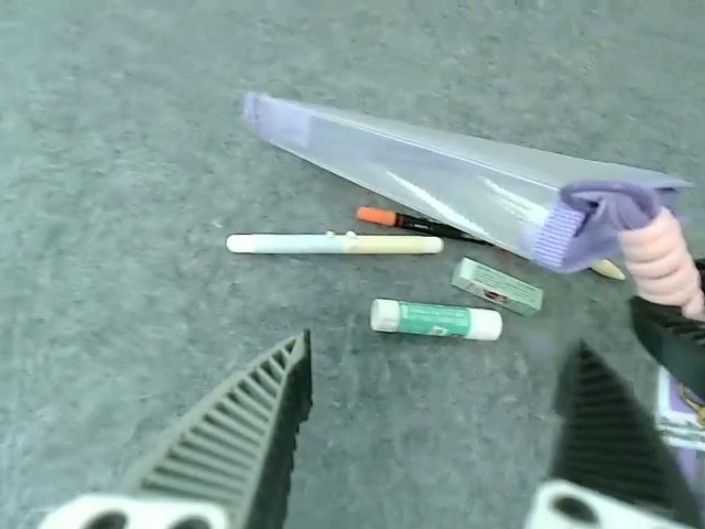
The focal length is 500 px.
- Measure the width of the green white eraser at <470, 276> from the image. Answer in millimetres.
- 21 millimeters
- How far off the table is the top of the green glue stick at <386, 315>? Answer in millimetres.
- 18 millimeters
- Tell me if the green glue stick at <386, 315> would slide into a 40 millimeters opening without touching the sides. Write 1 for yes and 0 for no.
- 1
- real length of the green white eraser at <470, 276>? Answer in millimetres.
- 62 millimeters
